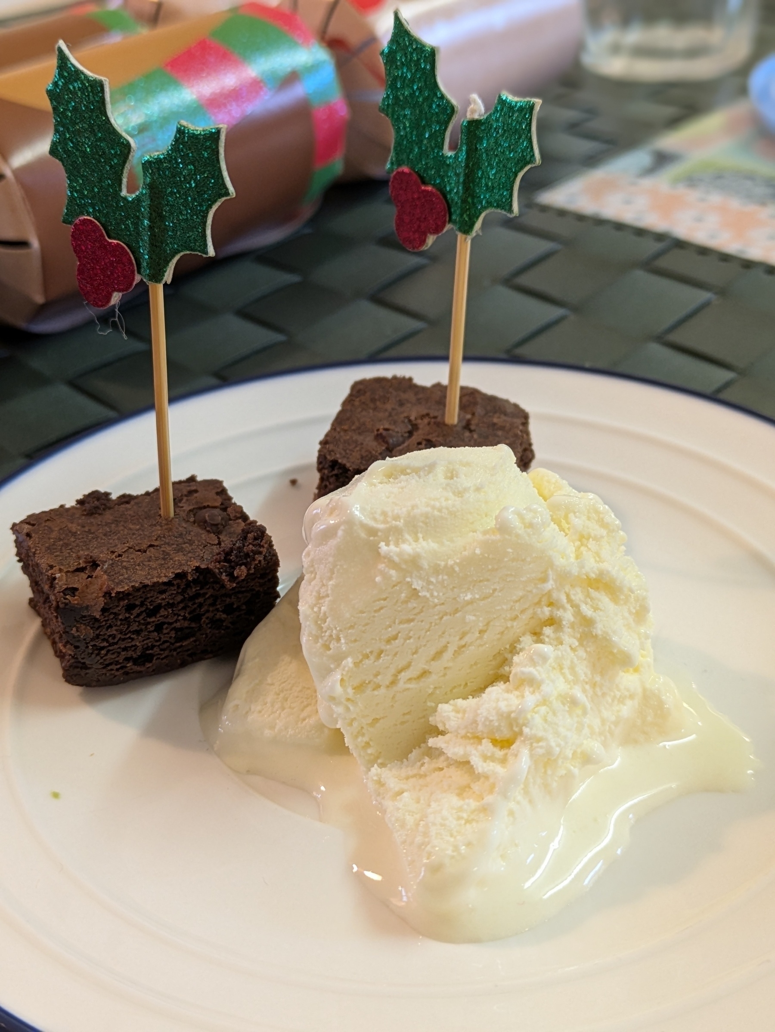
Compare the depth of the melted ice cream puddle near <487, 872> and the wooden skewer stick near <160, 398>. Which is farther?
wooden skewer stick

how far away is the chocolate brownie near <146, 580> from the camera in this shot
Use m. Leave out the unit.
0.296

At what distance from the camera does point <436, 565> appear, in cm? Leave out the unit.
27.8

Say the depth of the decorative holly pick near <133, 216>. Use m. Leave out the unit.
0.289

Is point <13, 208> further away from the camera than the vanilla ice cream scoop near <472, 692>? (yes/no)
Yes.

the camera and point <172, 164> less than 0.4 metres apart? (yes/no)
Yes.

